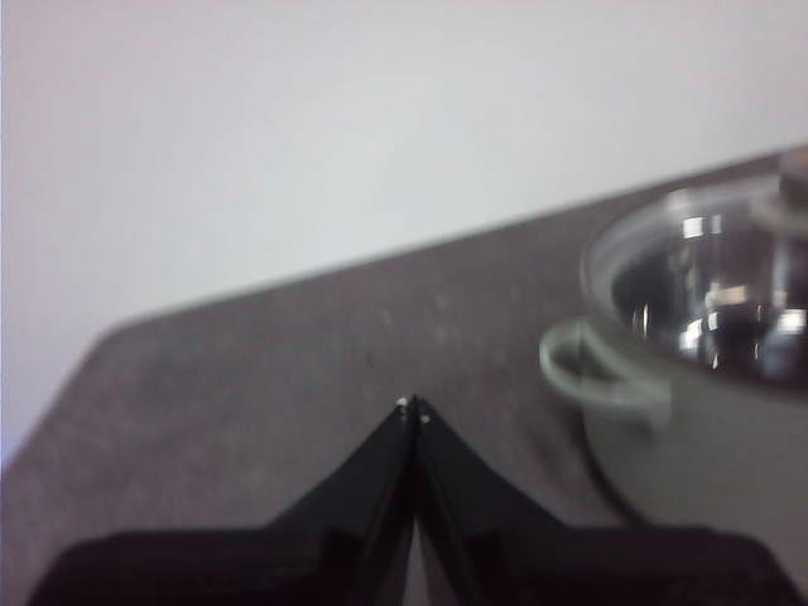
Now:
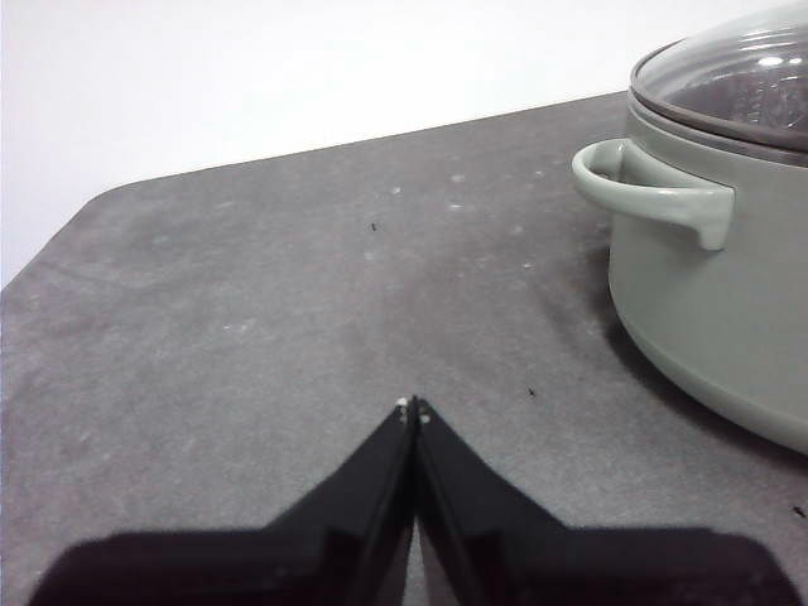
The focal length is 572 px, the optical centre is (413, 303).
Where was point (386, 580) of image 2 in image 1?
on the gripper
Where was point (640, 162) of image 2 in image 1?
[596, 349]
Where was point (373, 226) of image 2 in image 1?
[367, 359]
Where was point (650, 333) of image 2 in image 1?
[623, 486]
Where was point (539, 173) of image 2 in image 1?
[517, 295]
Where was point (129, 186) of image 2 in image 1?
[133, 320]
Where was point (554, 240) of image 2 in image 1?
[534, 368]
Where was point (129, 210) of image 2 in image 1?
[135, 347]
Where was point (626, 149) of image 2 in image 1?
[584, 334]
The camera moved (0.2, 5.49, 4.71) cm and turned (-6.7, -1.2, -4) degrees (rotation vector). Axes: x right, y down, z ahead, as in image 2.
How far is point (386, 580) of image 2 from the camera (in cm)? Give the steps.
In image 1: it moves with the camera, so can't triangulate
Estimated depth ~ 9.4 cm
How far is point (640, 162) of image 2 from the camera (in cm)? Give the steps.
In image 1: (596, 349)
Lens distortion: small
With the camera's turn undone = (596, 349) rotated by (6.7, 1.2, 4) degrees = (607, 295)
Disparity in y = 295 - 162 = 133 px
Pixels from centre = 295 - 303 = -8 px
Depth = (focal length * move down - pixels from centre * move ahead) / disparity = (572 * 5.49 - (-8) * 4.71) / 133 = (3140.28 - (-37.68)) / 133 = 3177.96 / 133 = 23.9 cm
